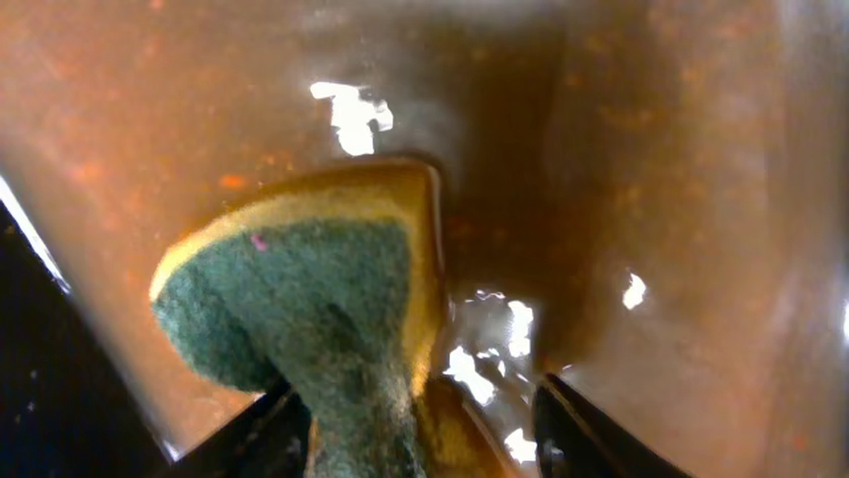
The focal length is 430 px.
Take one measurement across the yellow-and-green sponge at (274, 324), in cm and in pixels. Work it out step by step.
Physical span ≈ 5.7 cm
Opposite edges: (164, 331), (445, 315)
Apparent span = √((445 − 164)² + (331 − 315)²) = 281 px
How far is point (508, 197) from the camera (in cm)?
8.9
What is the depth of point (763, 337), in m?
0.096
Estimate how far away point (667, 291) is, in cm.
9.4
